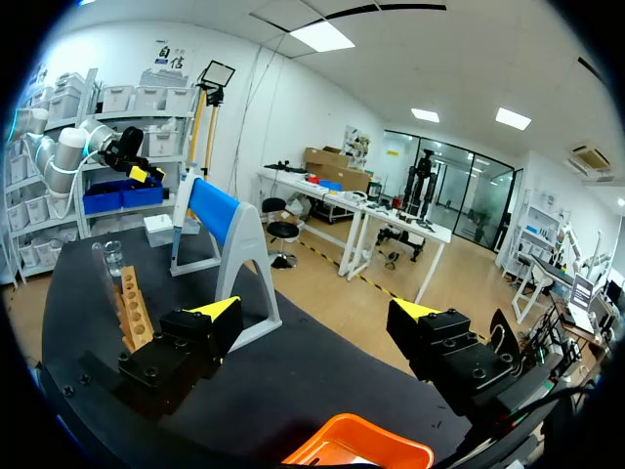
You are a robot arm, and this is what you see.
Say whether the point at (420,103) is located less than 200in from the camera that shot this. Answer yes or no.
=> yes
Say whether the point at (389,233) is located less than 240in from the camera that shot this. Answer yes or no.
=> yes
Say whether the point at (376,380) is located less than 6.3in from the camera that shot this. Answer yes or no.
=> no
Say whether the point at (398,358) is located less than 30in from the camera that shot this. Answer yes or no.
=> no
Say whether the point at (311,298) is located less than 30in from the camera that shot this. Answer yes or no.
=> no
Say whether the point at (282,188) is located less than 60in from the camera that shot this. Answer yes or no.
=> no
